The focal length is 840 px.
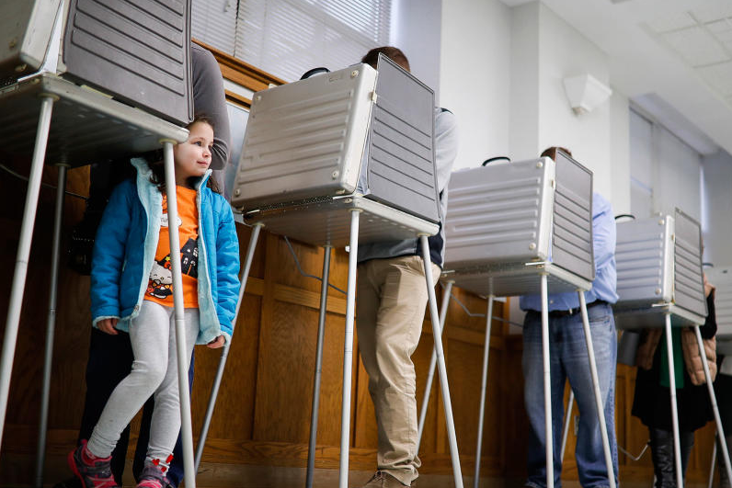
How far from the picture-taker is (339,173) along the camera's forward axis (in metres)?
2.17

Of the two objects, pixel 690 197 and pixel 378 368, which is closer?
pixel 378 368

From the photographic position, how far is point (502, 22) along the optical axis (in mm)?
4606

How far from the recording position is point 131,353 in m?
2.01

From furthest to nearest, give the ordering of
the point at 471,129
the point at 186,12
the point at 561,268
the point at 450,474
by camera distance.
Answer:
the point at 471,129
the point at 450,474
the point at 561,268
the point at 186,12

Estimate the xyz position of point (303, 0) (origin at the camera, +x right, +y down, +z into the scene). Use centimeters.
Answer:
(-27, -106, 365)

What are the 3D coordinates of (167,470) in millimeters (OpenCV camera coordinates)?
(-443, 506, 1878)

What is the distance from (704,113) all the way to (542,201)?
374 centimetres

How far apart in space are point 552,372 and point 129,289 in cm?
203

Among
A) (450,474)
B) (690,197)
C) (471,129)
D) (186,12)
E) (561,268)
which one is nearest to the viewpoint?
(186,12)

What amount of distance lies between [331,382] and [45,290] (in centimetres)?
113

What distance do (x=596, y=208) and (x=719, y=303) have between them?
1399mm

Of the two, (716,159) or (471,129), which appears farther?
(716,159)

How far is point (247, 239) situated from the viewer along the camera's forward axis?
2752 millimetres

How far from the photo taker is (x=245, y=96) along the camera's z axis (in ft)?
9.50

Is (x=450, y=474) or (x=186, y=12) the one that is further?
(x=450, y=474)

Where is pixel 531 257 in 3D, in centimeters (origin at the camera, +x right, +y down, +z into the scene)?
(58, 5, 289)

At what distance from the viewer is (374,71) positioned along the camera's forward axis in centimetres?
231

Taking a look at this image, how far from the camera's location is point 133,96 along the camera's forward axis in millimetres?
1740

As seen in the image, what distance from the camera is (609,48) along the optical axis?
5129 millimetres

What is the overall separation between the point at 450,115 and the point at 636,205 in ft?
12.8

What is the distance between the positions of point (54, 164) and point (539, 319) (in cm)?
205

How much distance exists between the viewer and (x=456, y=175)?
325 cm
